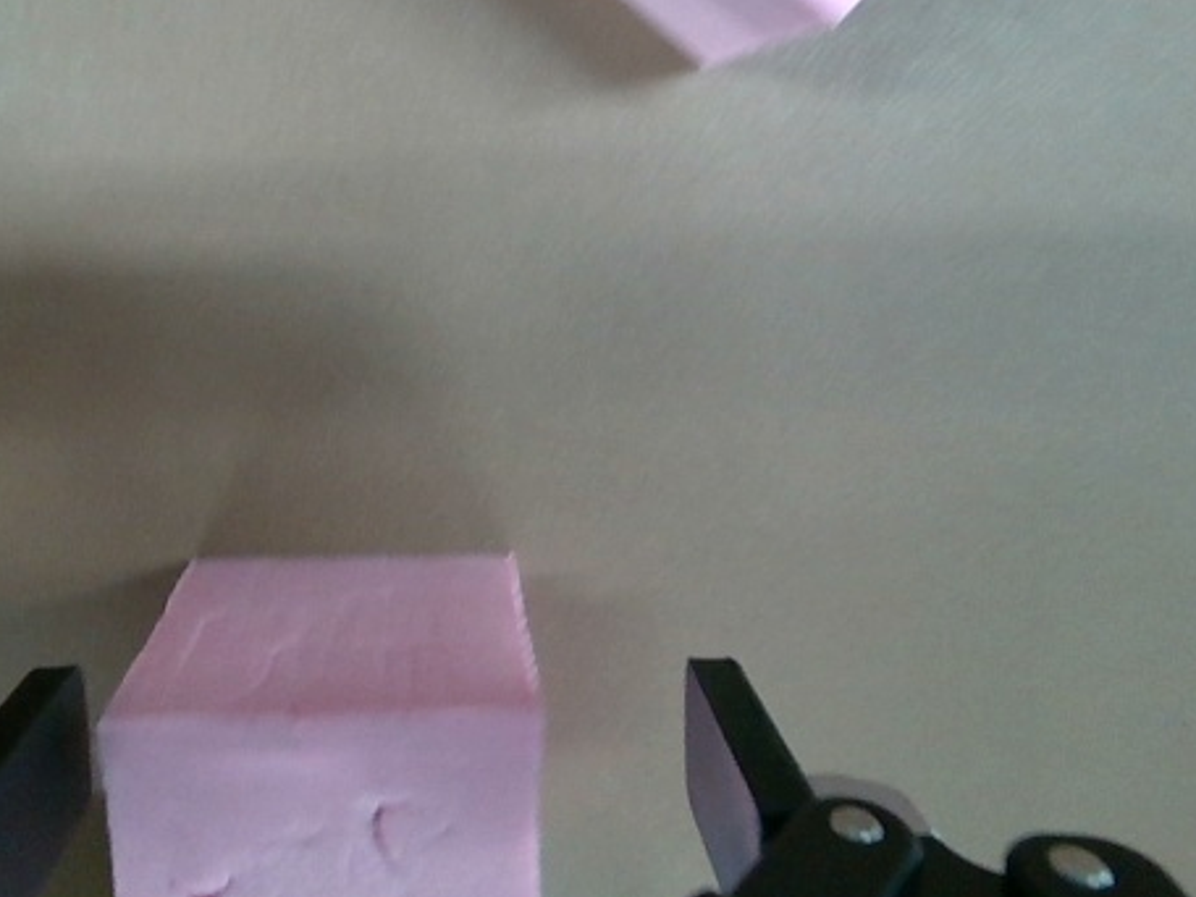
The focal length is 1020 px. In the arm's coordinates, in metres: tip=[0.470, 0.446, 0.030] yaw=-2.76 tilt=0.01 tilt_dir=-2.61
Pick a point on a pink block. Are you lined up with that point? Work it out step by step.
Pink block: pixel (323, 725)
Spot straight below the gripper: (387, 680)
Error right in the image ≈ -0.008 m
Error up in the image ≈ 0.007 m (as if seen from straight overhead; perspective puts the point's pixel below the landing spot)
Image right, in the arm's axes = (cos(yaw), sin(yaw)) = (cos(-2.76), sin(-2.76)) = (-0.928, -0.372)
Image up, in the arm's axes = (-sin(yaw), cos(yaw)) = (0.372, -0.928)
Move = error right × image right + error up × image up = -0.008 × (-0.928, -0.372) + 0.007 × (0.372, -0.928) = (0.010, -0.004) m
New position = tip + move = (0.470, 0.446) + (0.010, -0.004) = (0.480, 0.442) m
Length of the move = √(0.010² + (-0.004)²) = 0.011 m
Lined up (within 0.02 m)? 0.011 < 0.02, so yes
